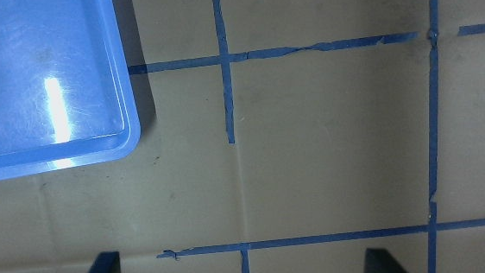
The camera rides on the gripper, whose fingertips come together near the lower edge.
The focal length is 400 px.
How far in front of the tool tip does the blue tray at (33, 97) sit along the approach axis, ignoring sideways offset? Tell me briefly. Around 12.7 inches forward.
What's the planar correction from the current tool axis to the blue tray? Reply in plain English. 8.8 inches to the left and 1.9 inches up, then it's aligned.
